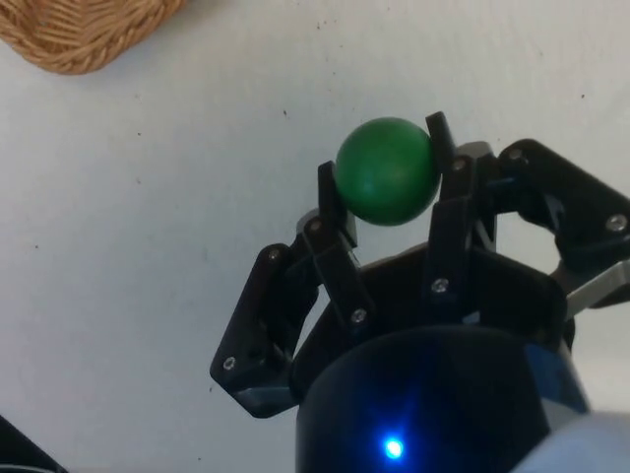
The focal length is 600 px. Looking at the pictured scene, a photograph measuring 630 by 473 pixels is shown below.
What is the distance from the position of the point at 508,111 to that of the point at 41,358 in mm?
478

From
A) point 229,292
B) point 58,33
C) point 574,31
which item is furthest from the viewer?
point 229,292

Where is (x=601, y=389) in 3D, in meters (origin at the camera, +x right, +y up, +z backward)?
(0.290, -0.145, -0.615)

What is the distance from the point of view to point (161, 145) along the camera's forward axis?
1.448ft

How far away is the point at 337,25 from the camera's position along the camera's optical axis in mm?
388

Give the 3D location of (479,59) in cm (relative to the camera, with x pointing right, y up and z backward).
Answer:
(10.9, 12.5, -40.2)

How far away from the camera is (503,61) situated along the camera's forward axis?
402 millimetres

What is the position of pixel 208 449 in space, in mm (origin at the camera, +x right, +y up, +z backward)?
(-123, -230, -683)

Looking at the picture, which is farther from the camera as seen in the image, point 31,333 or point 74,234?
point 31,333

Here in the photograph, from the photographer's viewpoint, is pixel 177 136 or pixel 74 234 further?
pixel 74 234

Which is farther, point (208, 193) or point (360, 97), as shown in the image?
point (208, 193)

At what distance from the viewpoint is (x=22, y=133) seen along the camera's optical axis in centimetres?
43.5

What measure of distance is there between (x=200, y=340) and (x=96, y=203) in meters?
0.169

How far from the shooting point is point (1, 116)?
42.7cm

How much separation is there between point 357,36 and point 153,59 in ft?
0.448

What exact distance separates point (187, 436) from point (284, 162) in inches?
14.47

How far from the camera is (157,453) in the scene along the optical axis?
2.258ft

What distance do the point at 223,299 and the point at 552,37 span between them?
1.091 ft

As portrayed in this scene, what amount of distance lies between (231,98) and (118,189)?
4.75 inches

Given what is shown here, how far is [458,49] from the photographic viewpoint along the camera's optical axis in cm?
39.8

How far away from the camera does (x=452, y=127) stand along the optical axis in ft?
1.420

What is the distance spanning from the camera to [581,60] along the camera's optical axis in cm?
40.1

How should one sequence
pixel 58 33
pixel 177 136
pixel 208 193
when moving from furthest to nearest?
pixel 208 193 > pixel 177 136 > pixel 58 33
